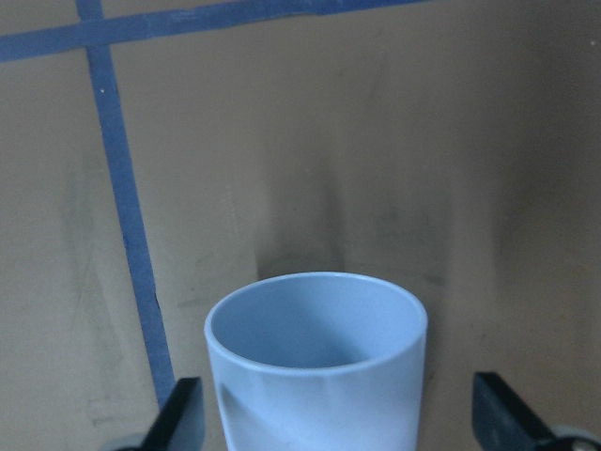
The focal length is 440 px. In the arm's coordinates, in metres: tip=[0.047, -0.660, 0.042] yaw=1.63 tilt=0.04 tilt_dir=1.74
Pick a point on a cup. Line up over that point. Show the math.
Cup: pixel (315, 352)
Where the gripper would land: (334, 384)
Gap right in the image ≈ -0.005 m
Gap up in the image ≈ -0.002 m
Image right, in the arm's axes = (cos(yaw), sin(yaw)) = (cos(1.63), sin(1.63)) = (-0.059, 0.998)
Image up, in the arm's axes = (-sin(yaw), cos(yaw)) = (-0.998, -0.059)
Move = gap right × image right + gap up × image up = -0.005 × (-0.059, 0.998) + (-0.002) × (-0.998, -0.059) = (0.002, -0.005) m
Target = tip + move = (0.047, -0.660) + (0.002, -0.005) = (0.049, -0.665) m
Length of the move = √(0.002² + (-0.005)²) = 0.005 m
Lined up already (within 0.02 m)? 0.005 < 0.02, so yes
